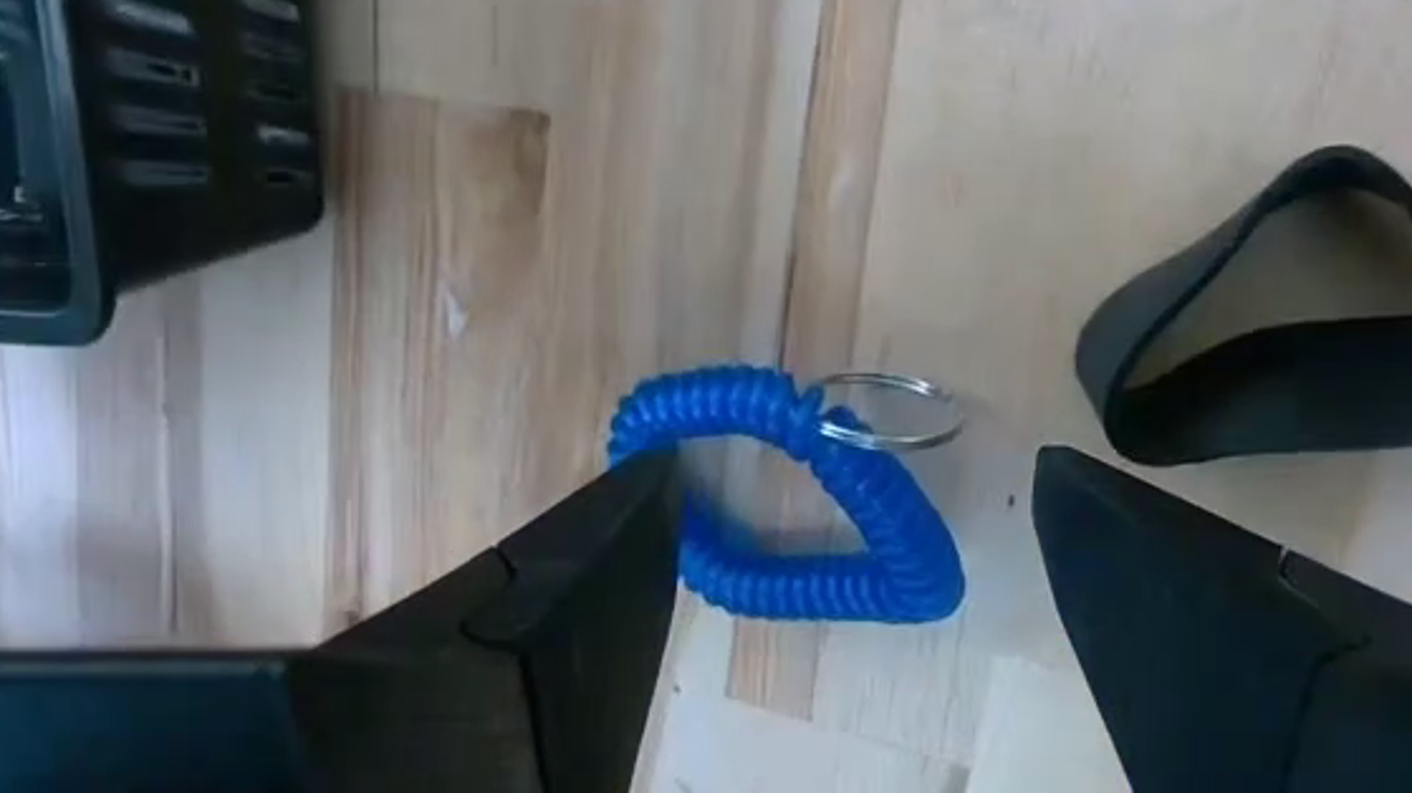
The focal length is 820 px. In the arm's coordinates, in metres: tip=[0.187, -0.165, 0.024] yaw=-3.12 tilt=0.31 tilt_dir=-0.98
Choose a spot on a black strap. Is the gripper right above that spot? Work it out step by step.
Black strap: at (1382, 380)
Spot straight below the gripper: (858, 475)
Offset right in the image ≈ 0.065 m
Offset up in the image ≈ 0.015 m
Image right, in the arm's axes = (cos(yaw), sin(yaw)) = (cos(-3.12), sin(-3.12)) = (-1.000, -0.022)
Image up, in the arm's axes = (-sin(yaw), cos(yaw)) = (0.022, -1.000)
Move = offset right · image right + offset up · image up = 0.065 · (-1.000, -0.022) + 0.015 · (0.022, -1.000) = (-0.065, -0.016) m
Goal = tip + move = (0.187, -0.165) + (-0.065, -0.016) = (0.122, -0.181) m
Distance to move = √((-0.065)² + (-0.016)²) = 0.067 m
Lined up (within 0.02 m)? 0.067 ≥ 0.02, so no
